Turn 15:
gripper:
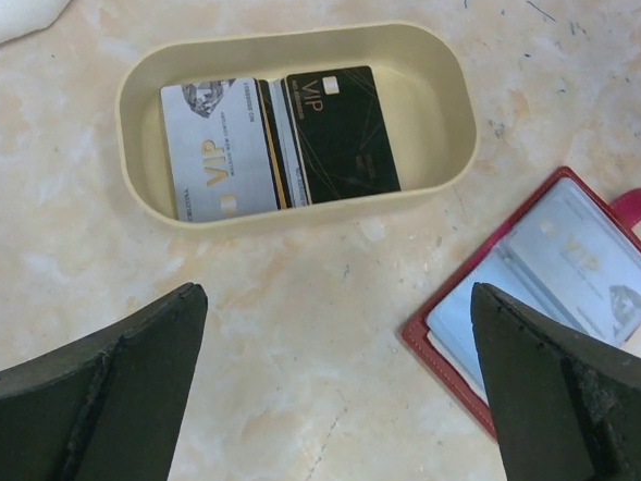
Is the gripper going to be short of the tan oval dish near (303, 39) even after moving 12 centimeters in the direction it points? yes
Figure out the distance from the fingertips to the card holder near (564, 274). Approximately 19.2 centimeters.
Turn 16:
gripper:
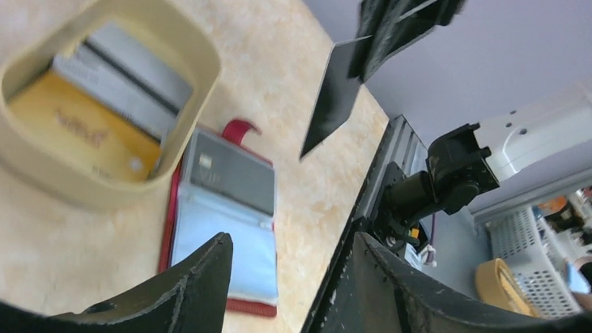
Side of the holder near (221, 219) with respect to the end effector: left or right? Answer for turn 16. The answer is left.
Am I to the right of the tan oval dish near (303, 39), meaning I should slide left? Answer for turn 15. yes
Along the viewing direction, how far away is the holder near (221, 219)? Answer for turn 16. Maybe 28.2 centimeters.
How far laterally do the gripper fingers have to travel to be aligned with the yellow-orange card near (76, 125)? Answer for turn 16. Looks like 13.8 centimeters left.
